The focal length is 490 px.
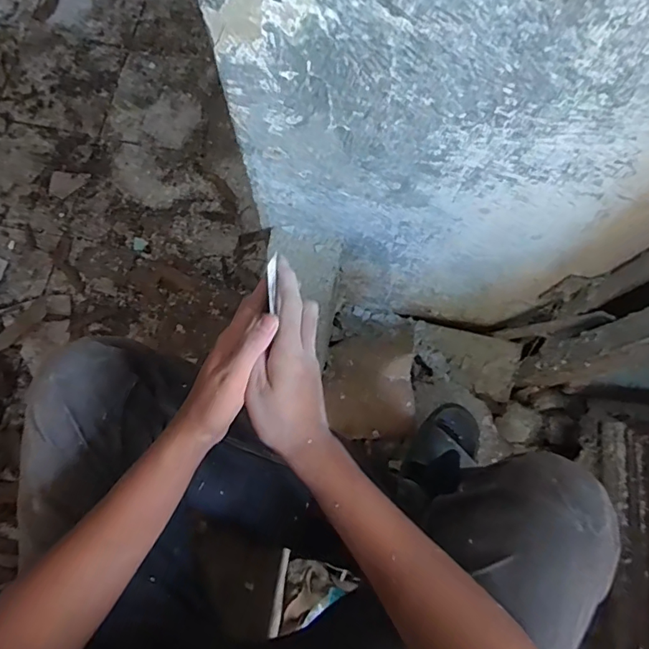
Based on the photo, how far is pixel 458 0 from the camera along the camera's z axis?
12.46 inches

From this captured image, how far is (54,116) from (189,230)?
1.769ft

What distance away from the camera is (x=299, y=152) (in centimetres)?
51.6

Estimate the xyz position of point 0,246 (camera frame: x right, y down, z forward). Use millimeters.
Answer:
(-853, -204, 1284)

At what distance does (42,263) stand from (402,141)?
1146 mm

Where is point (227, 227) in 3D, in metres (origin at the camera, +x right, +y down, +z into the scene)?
(-0.258, -0.260, 1.301)

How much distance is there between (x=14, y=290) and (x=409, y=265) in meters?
1.047

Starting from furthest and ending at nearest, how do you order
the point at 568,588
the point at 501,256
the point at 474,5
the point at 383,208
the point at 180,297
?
the point at 180,297 → the point at 501,256 → the point at 383,208 → the point at 568,588 → the point at 474,5

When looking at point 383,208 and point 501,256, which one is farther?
point 501,256

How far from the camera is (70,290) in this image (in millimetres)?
1261

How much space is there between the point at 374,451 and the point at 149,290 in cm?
71.2

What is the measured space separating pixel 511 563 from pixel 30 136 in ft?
5.141

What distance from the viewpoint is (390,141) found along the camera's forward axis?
471mm

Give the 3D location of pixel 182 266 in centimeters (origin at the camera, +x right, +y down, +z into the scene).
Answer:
(-37.1, -15.2, 127.2)

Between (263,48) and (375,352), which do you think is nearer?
(263,48)

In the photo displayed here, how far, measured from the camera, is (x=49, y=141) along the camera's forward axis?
137.0 cm

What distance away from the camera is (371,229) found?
2.197 ft

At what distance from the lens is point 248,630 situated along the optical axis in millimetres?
565

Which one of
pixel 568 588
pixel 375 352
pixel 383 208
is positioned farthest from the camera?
pixel 375 352

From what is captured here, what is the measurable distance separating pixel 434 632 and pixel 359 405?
1.938 feet

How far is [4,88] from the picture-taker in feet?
4.631

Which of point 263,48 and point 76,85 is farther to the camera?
point 76,85

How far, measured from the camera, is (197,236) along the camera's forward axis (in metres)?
1.300
